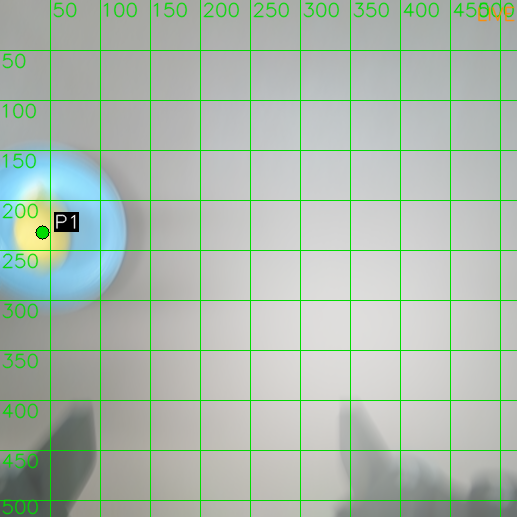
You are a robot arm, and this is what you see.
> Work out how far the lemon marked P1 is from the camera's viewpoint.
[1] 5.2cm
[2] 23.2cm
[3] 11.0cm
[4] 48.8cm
4
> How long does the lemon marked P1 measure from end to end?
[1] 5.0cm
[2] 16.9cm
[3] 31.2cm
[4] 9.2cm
4
